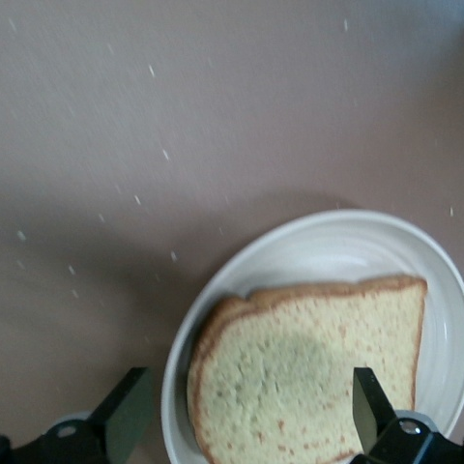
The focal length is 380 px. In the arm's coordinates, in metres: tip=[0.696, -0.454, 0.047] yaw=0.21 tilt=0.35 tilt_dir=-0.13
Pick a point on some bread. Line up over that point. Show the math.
Bread: pixel (277, 353)
Going straight down, the gripper lands at: (234, 341)
Gap right in the picture ≈ 0.023 m
Gap up in the picture ≈ -0.011 m
Picture right, in the arm's axes = (cos(yaw), sin(yaw)) = (cos(0.21), sin(0.21)) = (0.978, 0.208)
Picture up, in the arm's axes = (-sin(yaw), cos(yaw)) = (-0.208, 0.978)
Move = gap right × picture right + gap up × picture up = 0.023 × (0.978, 0.208) + (-0.011) × (-0.208, 0.978) = (0.025, -0.006) m
New position = tip + move = (0.696, -0.454) + (0.025, -0.006) = (0.721, -0.460) m
Length of the move = √(0.025² + (-0.006)²) = 0.026 m
Lined up before the move (within 0.02 m)? 0.026 ≥ 0.02, so no
